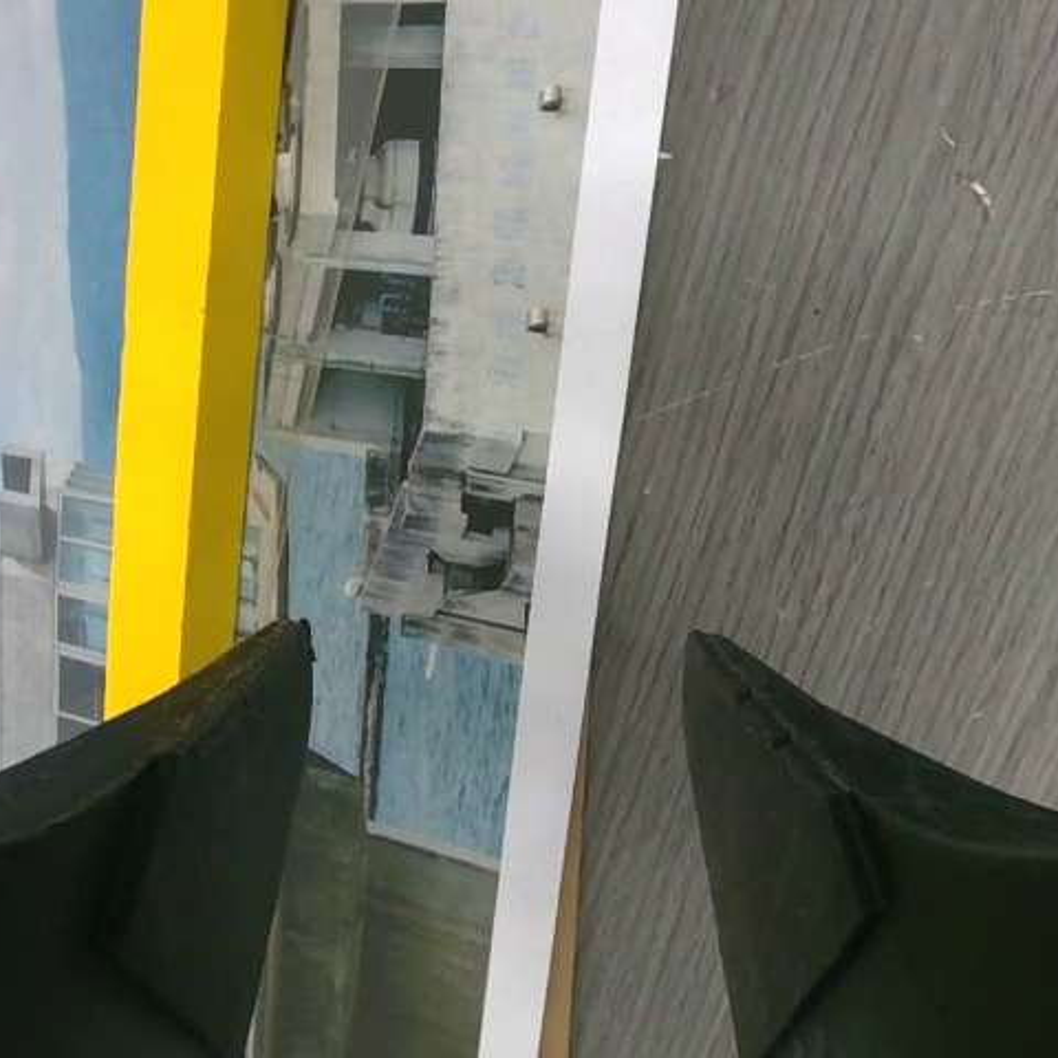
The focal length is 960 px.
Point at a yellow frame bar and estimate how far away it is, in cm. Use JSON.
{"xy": [210, 98], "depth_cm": 17.8}
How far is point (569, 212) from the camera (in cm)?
18.2
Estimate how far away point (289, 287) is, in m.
0.204
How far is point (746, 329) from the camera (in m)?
0.180
